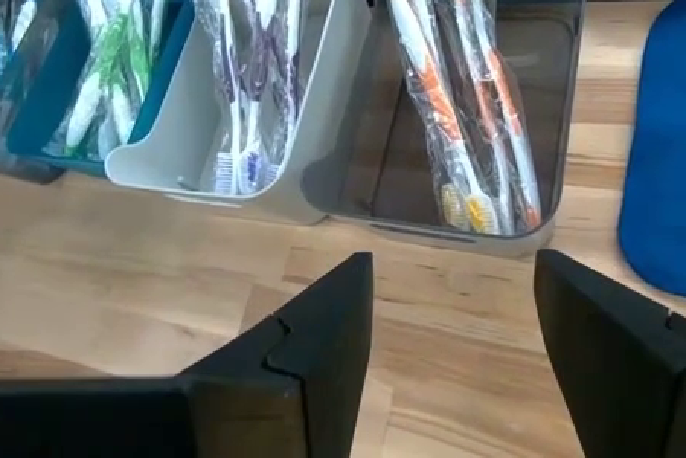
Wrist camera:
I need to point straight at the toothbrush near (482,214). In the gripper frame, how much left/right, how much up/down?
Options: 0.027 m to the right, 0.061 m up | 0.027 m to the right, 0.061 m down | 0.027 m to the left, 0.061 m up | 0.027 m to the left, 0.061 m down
0.027 m to the right, 0.061 m down
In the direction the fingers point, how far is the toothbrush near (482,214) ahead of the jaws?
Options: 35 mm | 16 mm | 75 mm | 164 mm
164 mm
